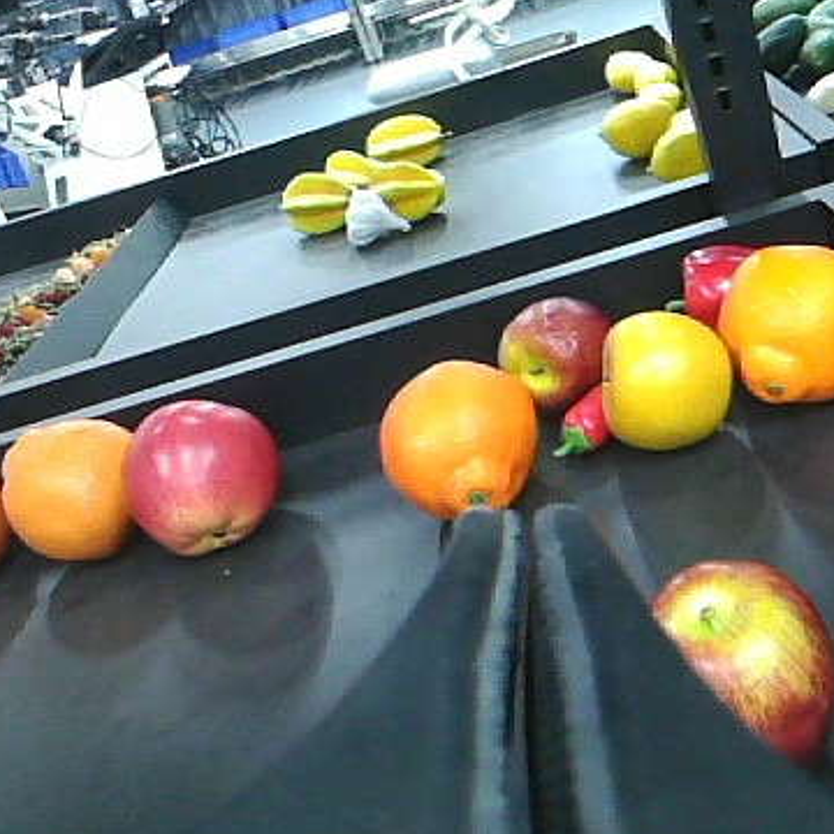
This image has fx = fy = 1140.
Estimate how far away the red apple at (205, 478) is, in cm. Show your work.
Actual size ≈ 9.2 cm
Edges: (126, 478), (279, 478)
Size in the image = 279 - 126 = 153 px
Distance from the camera = focal length × actual size / size in the image = 1140 × 9.2 / 153 = 68.5 cm
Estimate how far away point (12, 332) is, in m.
1.28
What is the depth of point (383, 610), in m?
0.63
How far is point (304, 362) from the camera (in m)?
0.83
